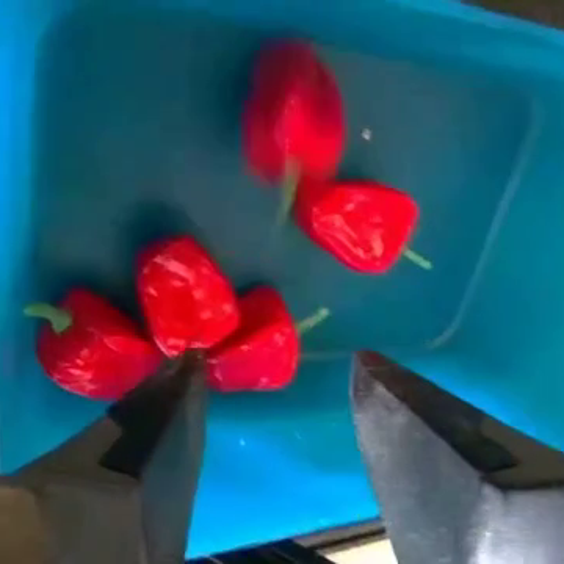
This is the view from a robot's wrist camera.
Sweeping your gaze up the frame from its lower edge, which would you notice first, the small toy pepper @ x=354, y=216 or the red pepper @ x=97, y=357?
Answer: The red pepper
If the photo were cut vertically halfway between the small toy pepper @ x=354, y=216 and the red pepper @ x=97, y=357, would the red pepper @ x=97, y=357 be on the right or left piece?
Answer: Left
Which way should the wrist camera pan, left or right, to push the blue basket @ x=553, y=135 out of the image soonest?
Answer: Left
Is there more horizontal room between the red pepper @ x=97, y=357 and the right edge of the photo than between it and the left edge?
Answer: Yes
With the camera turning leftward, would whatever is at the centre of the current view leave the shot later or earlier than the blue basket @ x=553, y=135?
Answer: Later
